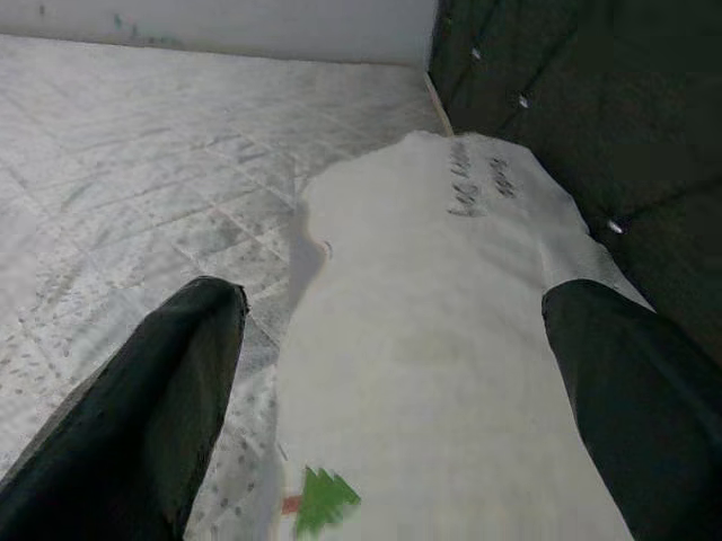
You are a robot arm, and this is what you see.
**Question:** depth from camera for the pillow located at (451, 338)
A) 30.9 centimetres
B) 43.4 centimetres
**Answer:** A

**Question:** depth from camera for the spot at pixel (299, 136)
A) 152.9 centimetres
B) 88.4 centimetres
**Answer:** B

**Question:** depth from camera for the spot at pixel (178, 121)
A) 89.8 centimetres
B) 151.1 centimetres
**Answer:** A

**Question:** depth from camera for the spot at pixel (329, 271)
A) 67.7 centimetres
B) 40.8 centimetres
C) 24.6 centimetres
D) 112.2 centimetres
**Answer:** B

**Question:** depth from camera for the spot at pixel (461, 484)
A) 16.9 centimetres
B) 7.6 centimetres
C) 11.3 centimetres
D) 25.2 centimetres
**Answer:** D

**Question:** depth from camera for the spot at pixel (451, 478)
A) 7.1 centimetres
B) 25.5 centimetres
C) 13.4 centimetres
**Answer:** B

